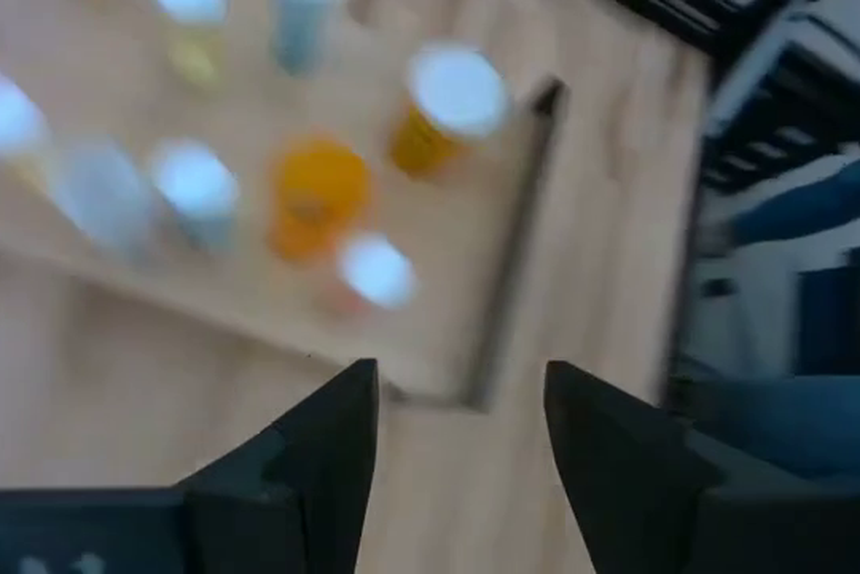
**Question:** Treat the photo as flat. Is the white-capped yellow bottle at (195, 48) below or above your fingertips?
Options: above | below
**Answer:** above

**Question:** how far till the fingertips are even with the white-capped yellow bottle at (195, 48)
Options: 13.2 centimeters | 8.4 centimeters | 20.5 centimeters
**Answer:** 20.5 centimeters

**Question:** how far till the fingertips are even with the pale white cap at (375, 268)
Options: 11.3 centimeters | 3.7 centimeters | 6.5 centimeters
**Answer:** 11.3 centimeters

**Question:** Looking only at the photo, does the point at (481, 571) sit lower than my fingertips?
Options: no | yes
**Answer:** yes

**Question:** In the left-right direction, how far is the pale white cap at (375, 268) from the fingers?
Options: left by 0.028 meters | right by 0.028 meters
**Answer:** left by 0.028 meters

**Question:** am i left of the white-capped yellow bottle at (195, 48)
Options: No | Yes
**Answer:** No

